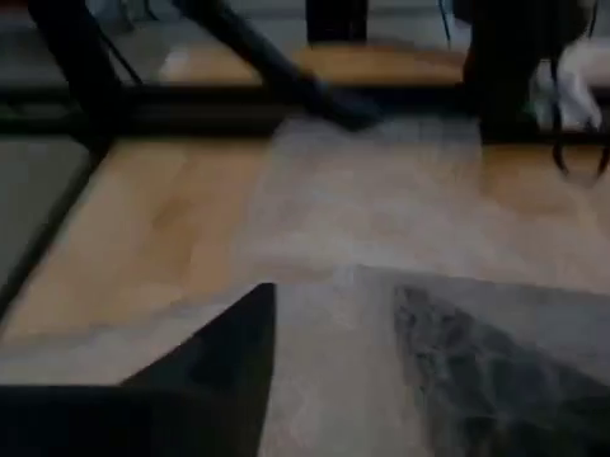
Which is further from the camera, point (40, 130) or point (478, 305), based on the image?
point (40, 130)

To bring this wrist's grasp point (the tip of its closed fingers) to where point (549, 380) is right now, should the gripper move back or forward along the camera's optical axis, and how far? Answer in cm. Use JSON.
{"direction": "back", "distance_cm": 4.8}

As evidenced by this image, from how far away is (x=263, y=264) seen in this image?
0.32m

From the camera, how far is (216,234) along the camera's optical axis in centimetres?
34.1

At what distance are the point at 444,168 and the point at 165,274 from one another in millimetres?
251

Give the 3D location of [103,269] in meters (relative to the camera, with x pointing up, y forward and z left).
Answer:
(-0.033, 0.323, 0.160)

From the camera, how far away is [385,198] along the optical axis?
13.73 inches

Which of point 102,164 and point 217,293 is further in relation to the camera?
point 102,164

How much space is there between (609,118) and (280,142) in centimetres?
29.0

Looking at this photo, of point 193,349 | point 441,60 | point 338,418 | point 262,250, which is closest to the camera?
point 193,349

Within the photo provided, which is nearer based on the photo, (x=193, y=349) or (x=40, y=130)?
(x=193, y=349)

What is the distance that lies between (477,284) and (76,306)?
29.5cm

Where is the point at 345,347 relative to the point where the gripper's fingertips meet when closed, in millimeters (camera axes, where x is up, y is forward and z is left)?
(-61, 169, -19)

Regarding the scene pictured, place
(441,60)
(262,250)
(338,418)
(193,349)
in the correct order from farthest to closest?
(441,60) → (262,250) → (338,418) → (193,349)

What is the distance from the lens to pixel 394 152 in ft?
1.25

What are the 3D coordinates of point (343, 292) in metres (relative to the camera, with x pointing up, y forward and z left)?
(-0.048, 0.307, -0.028)

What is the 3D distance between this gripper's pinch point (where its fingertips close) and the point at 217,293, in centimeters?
20.9

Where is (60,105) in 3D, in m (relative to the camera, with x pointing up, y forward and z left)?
(0.127, 0.416, 0.253)

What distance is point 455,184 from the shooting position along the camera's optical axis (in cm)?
35.2

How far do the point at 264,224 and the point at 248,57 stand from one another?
0.455 feet

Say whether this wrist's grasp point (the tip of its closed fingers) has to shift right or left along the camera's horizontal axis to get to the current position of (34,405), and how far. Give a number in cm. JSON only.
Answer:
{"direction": "left", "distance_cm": 3.0}

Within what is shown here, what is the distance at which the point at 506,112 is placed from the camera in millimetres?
360

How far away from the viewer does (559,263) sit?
30.1 cm

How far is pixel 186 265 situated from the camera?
322 mm

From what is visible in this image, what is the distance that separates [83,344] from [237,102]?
26.2cm

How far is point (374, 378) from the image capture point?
0.864ft

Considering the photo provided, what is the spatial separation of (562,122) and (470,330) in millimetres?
352
